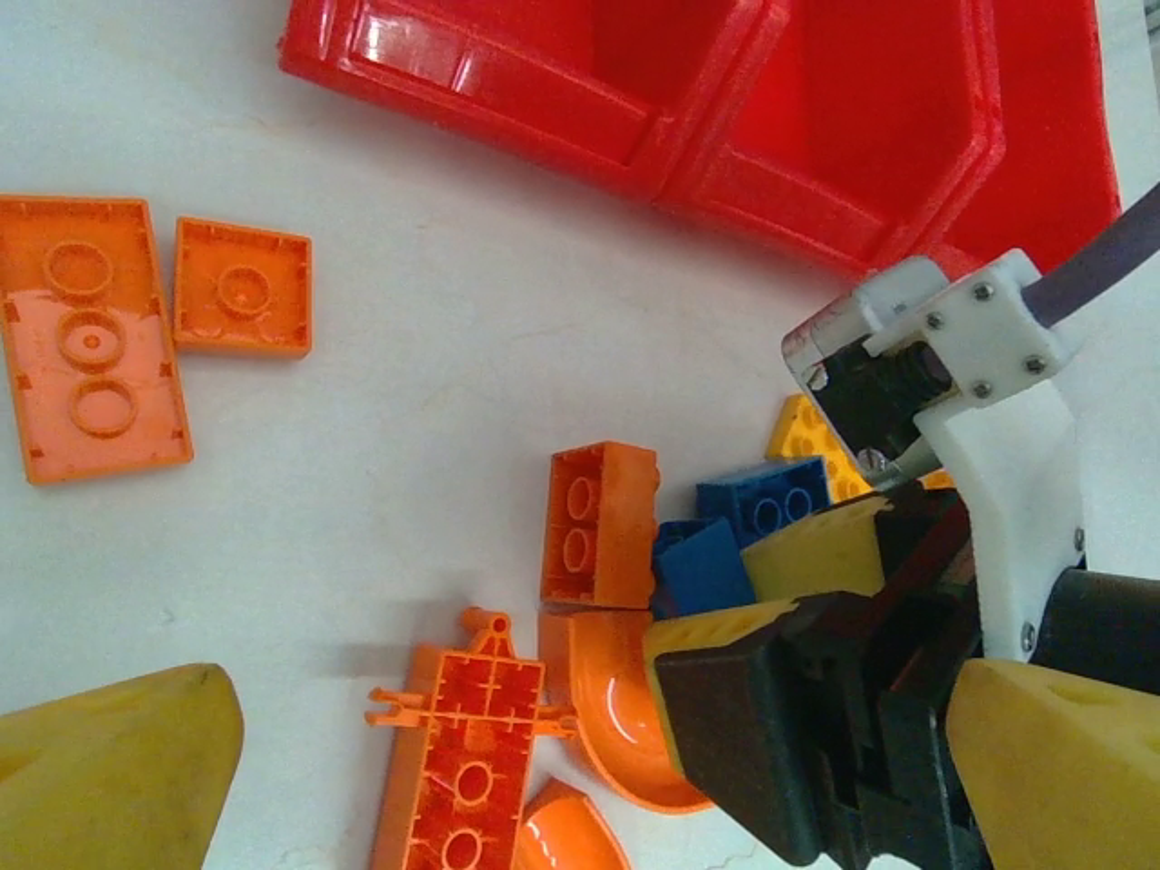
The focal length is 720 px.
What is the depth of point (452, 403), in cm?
21.9
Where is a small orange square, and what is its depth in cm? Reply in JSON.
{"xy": [243, 280], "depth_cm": 18.3}
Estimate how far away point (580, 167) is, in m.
0.224
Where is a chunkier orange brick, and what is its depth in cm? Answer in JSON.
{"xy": [98, 403], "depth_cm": 16.3}
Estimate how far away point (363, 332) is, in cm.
20.7
